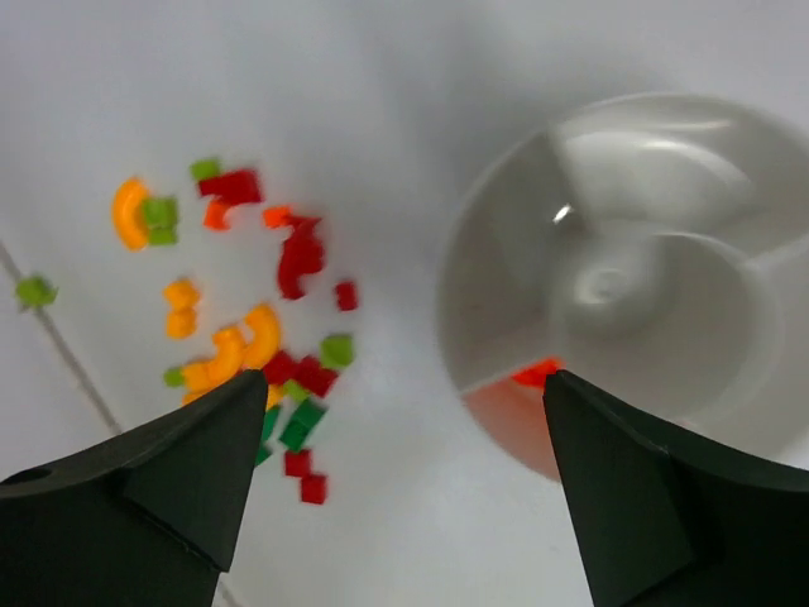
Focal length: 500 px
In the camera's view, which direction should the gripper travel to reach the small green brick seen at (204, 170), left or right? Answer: left
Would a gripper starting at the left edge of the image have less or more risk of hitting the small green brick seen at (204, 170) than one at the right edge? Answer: more
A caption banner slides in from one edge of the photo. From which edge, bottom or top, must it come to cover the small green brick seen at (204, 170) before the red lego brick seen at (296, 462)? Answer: top
